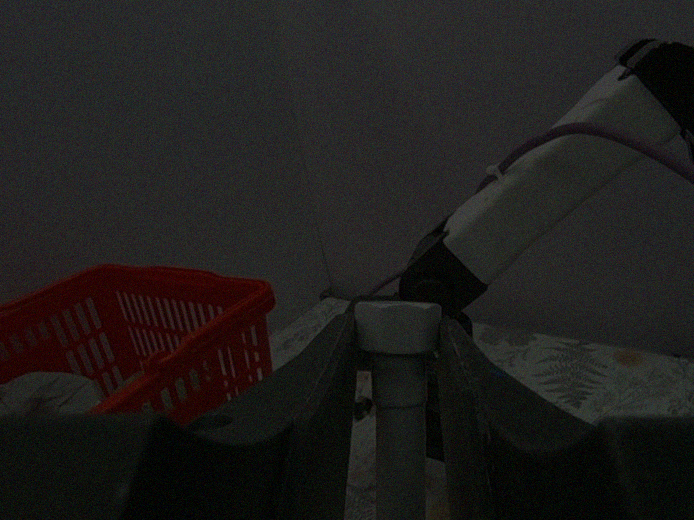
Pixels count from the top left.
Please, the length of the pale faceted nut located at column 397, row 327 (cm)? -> Around 2.1 centimeters
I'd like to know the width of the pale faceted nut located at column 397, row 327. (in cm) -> Around 1.4 centimeters
